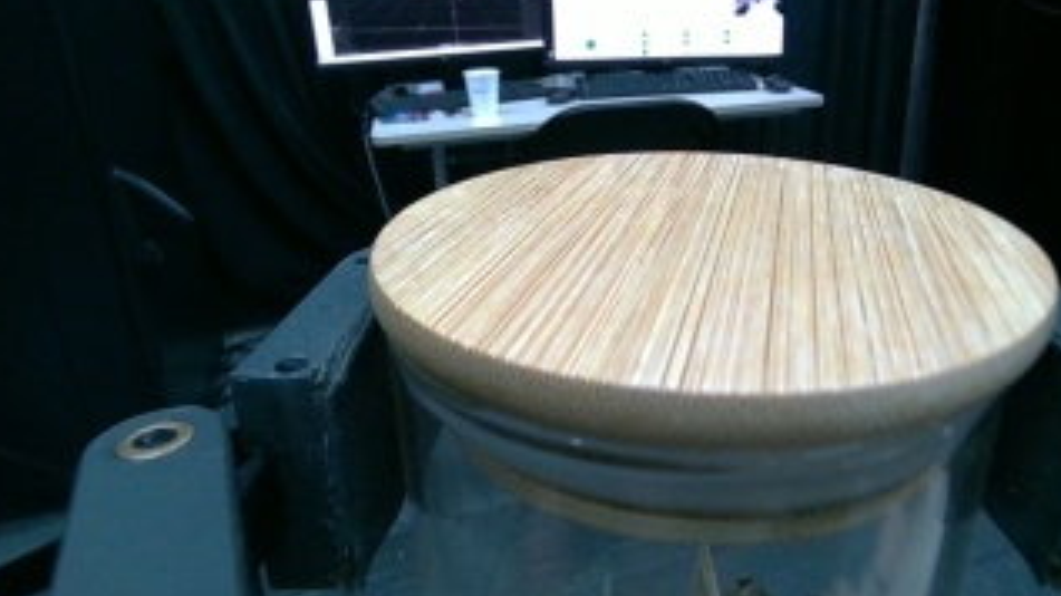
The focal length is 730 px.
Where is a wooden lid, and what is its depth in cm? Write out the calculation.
Location: (661, 299)
Opposite edges: (376, 303), (1055, 303)
Size in the image = 1055 − 376 = 679 px
True size ≈ 6.6 cm
Distance = focal length × true size ÷ size in the image = 730 × 6.6 ÷ 679 = 7.1 cm
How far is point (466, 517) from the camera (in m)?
0.071
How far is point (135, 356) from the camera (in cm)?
139.7
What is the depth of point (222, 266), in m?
2.032
